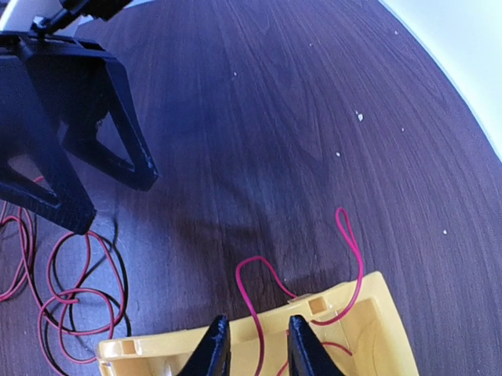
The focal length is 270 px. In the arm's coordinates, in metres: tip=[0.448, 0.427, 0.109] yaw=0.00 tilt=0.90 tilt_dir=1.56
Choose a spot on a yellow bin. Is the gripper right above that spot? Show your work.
Yellow bin: at (372, 332)
Where the gripper would land: (259, 327)
Error right in the picture ~ 0.056 m
Error up in the picture ~ -0.008 m
Picture right, in the arm's axes = (cos(yaw), sin(yaw)) = (cos(0.00), sin(0.00)) = (1.000, 0.000)
Picture up, in the arm's axes = (-sin(yaw), cos(yaw)) = (0.000, 1.000)
Move = error right * picture right + error up * picture up = 0.056 * (1.000, 0.000) + (-0.008) * (0.000, 1.000) = (0.056, -0.008) m
Goal = tip + move = (0.448, 0.427) + (0.056, -0.008) = (0.504, 0.419) m
Length of the move = sqrt(0.056**2 + (-0.008)**2) = 0.057 m
Lined up (within 0.02 m)? 0.057 >= 0.02, so no
